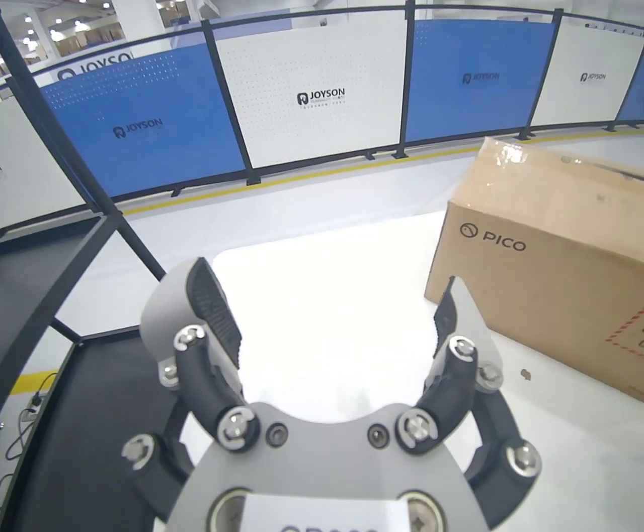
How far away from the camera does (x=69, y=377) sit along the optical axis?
584 mm

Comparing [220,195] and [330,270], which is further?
[220,195]

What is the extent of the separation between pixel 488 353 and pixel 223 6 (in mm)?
2864

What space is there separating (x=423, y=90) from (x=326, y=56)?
922 millimetres

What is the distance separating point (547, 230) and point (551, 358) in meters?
0.18

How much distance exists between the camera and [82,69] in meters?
1.50

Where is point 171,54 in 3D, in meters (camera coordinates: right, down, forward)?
(-1.097, -1.467, 1.554)

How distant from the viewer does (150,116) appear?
1.76m

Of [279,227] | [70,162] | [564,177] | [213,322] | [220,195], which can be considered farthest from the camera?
[220,195]

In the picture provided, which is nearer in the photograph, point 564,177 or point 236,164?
point 564,177

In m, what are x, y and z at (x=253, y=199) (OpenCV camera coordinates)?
(-0.643, -0.569, 2.047)

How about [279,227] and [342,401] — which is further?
[279,227]

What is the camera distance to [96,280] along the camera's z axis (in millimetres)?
1451

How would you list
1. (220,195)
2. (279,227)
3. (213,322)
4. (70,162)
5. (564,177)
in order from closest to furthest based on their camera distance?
(213,322) → (564,177) → (70,162) → (279,227) → (220,195)

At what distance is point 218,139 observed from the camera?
198.2 cm

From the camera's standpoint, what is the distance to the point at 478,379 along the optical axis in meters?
0.08

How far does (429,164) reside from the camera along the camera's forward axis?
87.76 inches

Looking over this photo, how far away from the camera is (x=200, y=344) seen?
0.08 meters

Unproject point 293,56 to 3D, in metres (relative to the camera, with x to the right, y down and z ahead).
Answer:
(-0.270, -1.563, 1.732)

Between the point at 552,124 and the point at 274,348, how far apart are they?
3768mm

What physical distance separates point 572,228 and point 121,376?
0.90 m

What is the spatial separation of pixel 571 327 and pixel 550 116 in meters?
3.50

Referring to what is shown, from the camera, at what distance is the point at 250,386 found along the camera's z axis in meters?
0.30
